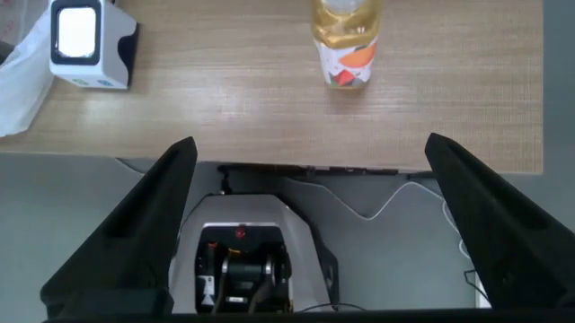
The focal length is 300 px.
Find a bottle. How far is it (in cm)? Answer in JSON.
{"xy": [346, 18], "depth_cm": 23.7}
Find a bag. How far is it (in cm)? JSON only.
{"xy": [27, 77], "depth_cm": 44.5}
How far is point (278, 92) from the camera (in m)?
0.40
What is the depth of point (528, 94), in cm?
35.6
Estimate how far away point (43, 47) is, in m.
0.44
